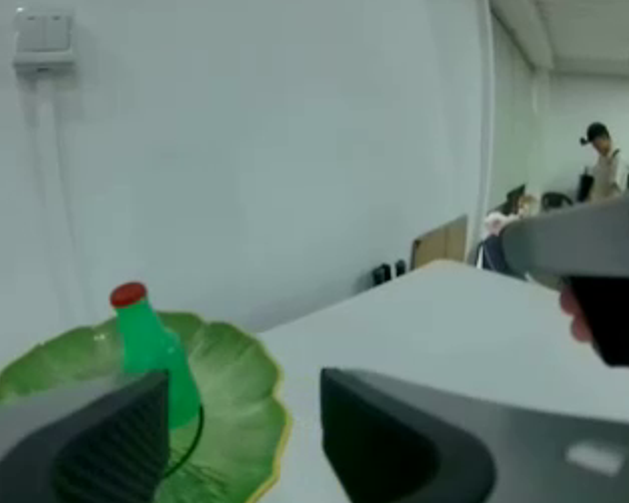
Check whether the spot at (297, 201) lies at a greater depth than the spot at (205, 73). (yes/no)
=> Yes.
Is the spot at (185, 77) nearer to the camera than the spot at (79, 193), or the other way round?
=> The spot at (79, 193).
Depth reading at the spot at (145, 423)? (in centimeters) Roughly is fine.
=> 7 centimetres.
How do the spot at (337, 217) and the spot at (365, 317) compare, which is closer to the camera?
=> The spot at (365, 317).
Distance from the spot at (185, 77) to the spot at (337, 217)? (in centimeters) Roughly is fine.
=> 49 centimetres.
